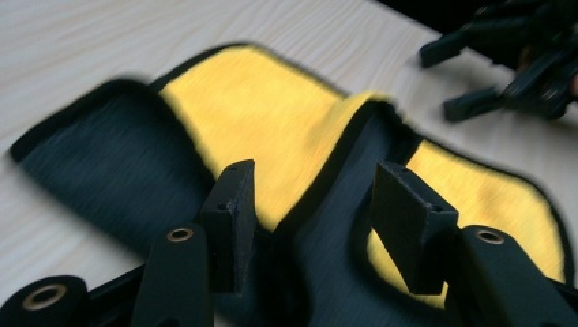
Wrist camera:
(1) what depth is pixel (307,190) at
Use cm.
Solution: 17.9 cm
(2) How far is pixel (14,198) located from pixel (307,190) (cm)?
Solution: 14.7 cm
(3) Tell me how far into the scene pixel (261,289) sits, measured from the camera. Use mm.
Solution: 139 mm
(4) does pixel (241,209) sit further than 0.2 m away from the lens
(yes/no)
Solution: no
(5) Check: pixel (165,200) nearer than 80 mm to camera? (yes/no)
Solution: no
